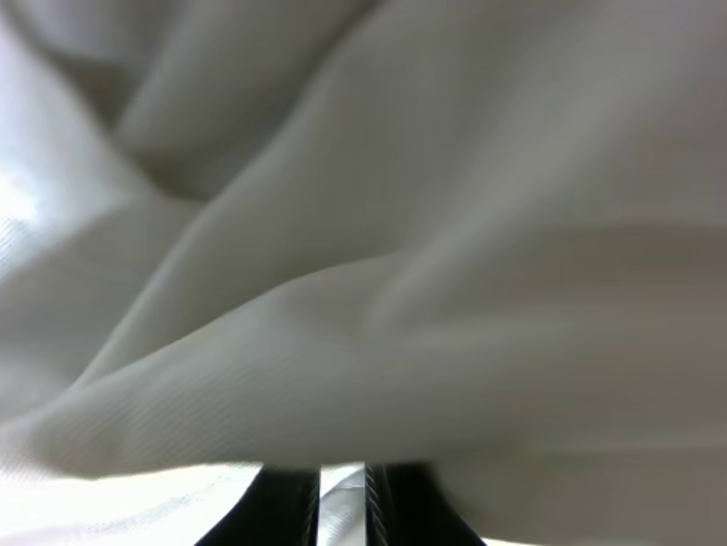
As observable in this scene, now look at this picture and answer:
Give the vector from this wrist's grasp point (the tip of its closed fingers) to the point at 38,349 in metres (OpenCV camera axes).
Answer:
(-0.061, -0.019, 0.000)

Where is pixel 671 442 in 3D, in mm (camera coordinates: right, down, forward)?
(53, 29, 86)

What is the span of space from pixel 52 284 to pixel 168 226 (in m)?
0.026

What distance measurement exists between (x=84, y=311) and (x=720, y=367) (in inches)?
4.28

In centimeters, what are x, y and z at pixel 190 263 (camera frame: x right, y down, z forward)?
(-2.9, -0.2, 8.2)

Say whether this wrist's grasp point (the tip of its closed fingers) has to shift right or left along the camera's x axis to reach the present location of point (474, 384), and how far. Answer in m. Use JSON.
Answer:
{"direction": "right", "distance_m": 0.021}

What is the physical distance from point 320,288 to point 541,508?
60 millimetres

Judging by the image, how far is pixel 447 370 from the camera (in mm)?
79

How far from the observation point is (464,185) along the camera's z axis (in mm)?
75

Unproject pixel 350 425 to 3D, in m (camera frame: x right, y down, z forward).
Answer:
(-0.002, 0.025, 0.080)

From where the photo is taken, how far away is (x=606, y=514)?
9.5 centimetres

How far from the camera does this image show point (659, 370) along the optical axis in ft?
0.255

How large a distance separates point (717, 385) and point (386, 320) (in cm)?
5.3

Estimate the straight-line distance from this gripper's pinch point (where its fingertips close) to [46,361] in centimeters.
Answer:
6.2

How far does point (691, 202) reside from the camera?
0.236ft

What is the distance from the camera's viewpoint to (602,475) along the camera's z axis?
93mm

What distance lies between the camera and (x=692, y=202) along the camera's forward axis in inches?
2.83

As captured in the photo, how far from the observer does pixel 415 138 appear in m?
0.074

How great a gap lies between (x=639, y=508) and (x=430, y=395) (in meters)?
0.051

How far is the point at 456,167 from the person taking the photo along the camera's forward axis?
0.075 metres
